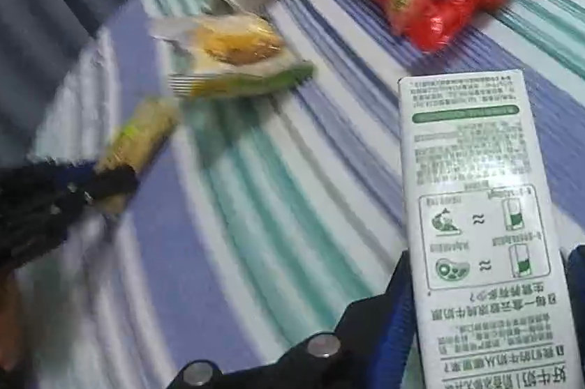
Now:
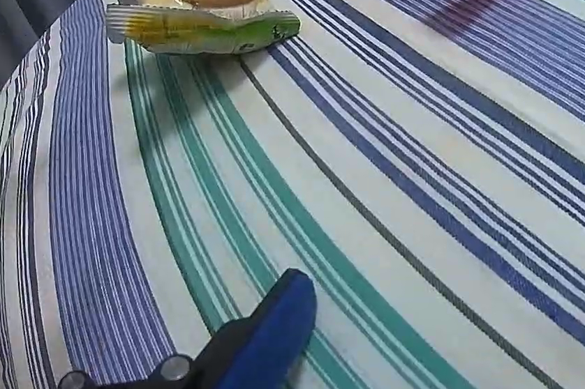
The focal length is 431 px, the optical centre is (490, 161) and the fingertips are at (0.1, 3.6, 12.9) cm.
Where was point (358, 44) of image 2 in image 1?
[357, 89]
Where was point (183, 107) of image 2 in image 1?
[231, 133]
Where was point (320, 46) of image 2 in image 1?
[329, 89]
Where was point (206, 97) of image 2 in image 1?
[248, 128]
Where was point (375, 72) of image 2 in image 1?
[368, 115]
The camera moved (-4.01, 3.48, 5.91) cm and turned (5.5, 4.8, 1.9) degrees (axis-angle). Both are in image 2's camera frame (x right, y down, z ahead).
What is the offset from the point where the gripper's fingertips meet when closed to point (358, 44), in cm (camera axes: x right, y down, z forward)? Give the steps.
Match in image 1: (357, 89)
Lens distortion: small
Corrected for the turn = (357, 89) rotated by (-5.5, -4.8, -1.9) degrees = (316, 135)
Shift in y = 135 − 44 = 91 px
Pixels from centre = 135 − 161 = -26 px
Depth = (focal length × move down − pixels from centre × move ahead) ÷ shift = (431 × 3.48 − (-26) × 5.91) ÷ 91 = (1499.88 − (-153.66)) ÷ 91 = 1653.54 ÷ 91 = 18.2 cm
Right of the camera ≈ -5.9 cm
Down from the camera ≈ -5.2 cm
Offset = (right, down, depth) − fingertips = (-5.9, -5.2, 18.2) − (0.1, 3.6, 12.9) = (-6.0, -8.8, 5.3) cm
Between the fingers? no
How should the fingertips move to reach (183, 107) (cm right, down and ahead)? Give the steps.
Match in image 1: (231, 133)
Lens distortion: too large to triangulate
Depth ≈ 15.8 cm
Right of the camera ≈ -14.0 cm
Down from the camera ≈ -2.4 cm
Offset = (right, down, depth) − fingertips = (-14.0, -2.4, 15.8) − (0.1, 3.6, 12.9) = (-14.1, -6.0, 2.9) cm
Between the fingers? no
